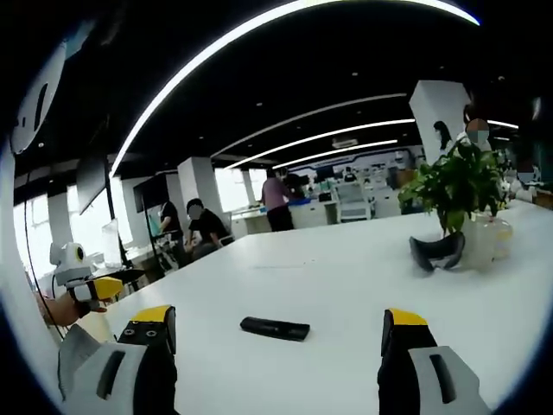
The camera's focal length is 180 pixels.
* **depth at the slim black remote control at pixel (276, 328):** 12.3 inches
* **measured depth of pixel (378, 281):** 15.6 inches
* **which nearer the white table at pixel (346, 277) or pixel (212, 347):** pixel (212, 347)
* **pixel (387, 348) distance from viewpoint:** 2.5 inches
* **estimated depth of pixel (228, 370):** 8.9 inches
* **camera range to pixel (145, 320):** 2.7 inches
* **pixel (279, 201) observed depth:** 102.7 inches
